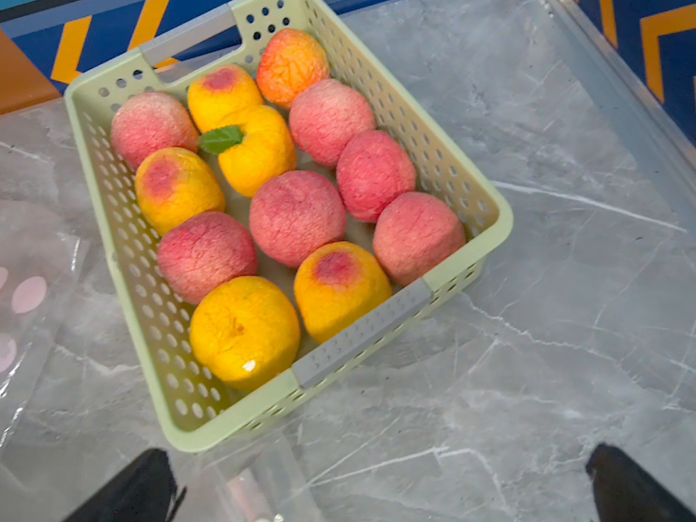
Tell me the sideways offset of the basket @ 152,318 relative to the end effector. Report lengths in centimetres. Answer in a sentence.

That's 13.3 centimeters to the left.

how far is the yellow fruit @ 244,330 away from the gripper tips
Report lengths in centimetres. Tell me briefly.

17.7 centimeters from the fingertips.

What's the range from the camera to the basket @ 152,318 (centimetres)? Answer in a sentence.

It's about 24.8 centimeters away.

